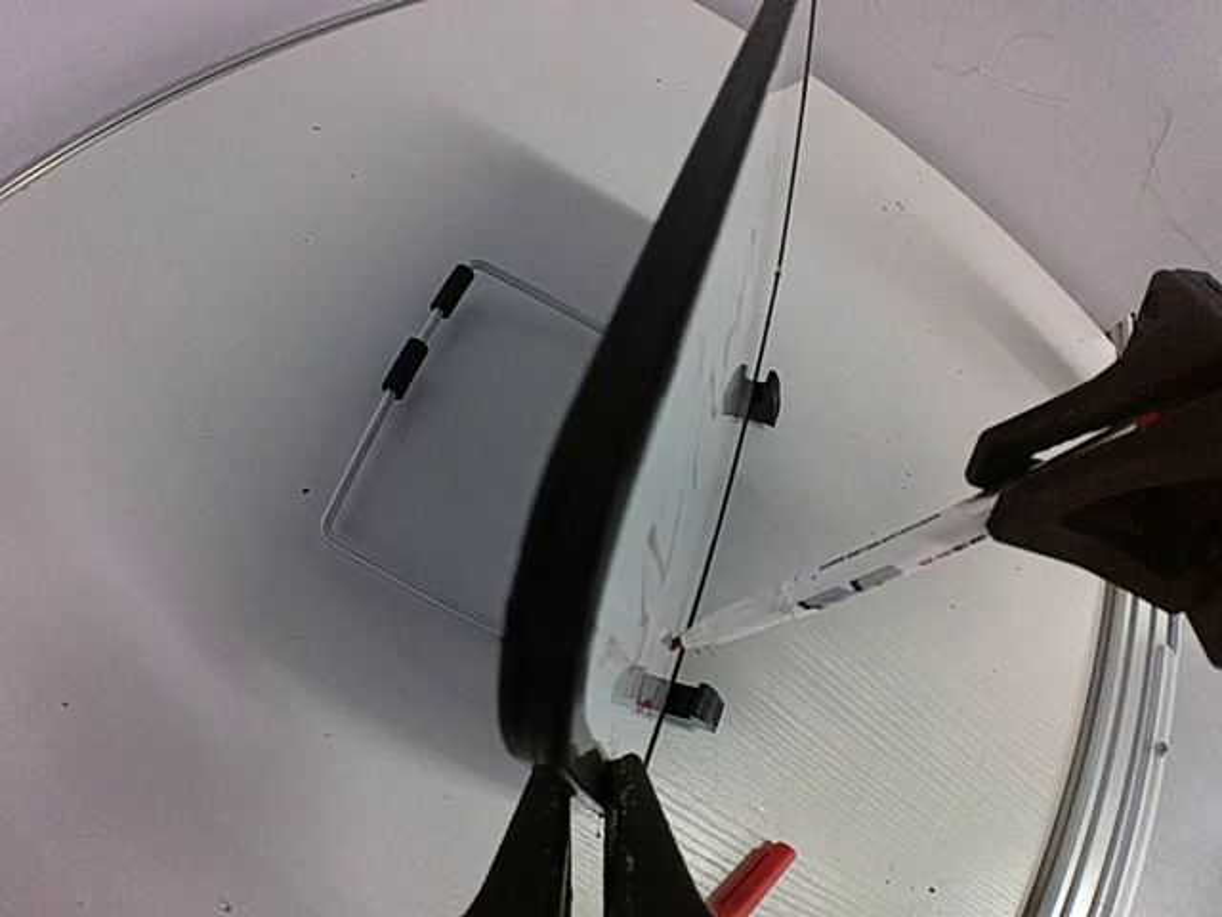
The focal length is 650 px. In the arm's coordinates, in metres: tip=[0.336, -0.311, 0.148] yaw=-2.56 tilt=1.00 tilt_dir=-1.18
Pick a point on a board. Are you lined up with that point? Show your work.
Board: pixel (631, 383)
Where the gripper would land if lowered straight down: (482, 782)
Error right in the picture: about -0.016 m (measured parallel to the ground, though from here the point appears right of the landing spot)
Error up in the picture: about 0.026 m
Picture right, in the arm's axes = (cos(yaw), sin(yaw)) = (cos(-2.56), sin(-2.56)) = (-0.836, -0.549)
Picture up, in the arm's axes = (-sin(yaw), cos(yaw)) = (0.549, -0.836)
Move = error right * picture right + error up * picture up = -0.016 * (-0.836, -0.549) + 0.026 * (0.549, -0.836) = (0.028, -0.013) m
New position = tip + move = (0.336, -0.311) + (0.028, -0.013) = (0.364, -0.324) m
Length of the move = sqrt(0.028^2 + (-0.013)^2) = 0.031 m
Lined up (within 0.02 m)? 0.031 >= 0.02, so no
